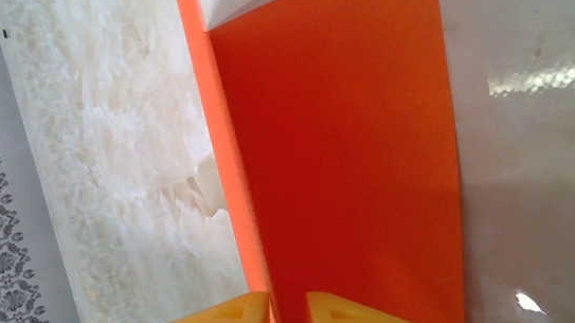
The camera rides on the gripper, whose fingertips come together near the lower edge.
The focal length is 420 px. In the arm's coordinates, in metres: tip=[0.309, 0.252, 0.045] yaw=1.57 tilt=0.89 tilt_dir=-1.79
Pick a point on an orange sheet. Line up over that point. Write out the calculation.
Orange sheet: at (324, 90)
Spot straight below the gripper: (378, 262)
Gap right in the image ~ -0.020 m
Gap up in the image ~ 0.044 m
Image right, in the arm's axes = (cos(yaw), sin(yaw)) = (cos(1.57), sin(1.57)) = (0.001, 1.000)
Image up, in the arm's axes = (-sin(yaw), cos(yaw)) = (-1.000, 0.001)
Move = gap right * image right + gap up * image up = -0.020 * (0.001, 1.000) + 0.044 * (-1.000, 0.001) = (-0.044, -0.020) m
Target = tip + move = (0.309, 0.252) + (-0.044, -0.020) = (0.265, 0.232) m
Distance to move = sqrt((-0.044)**2 + (-0.020)**2) = 0.048 m
Lined up to begin with (within 0.02 m)? 0.048 >= 0.02, so no
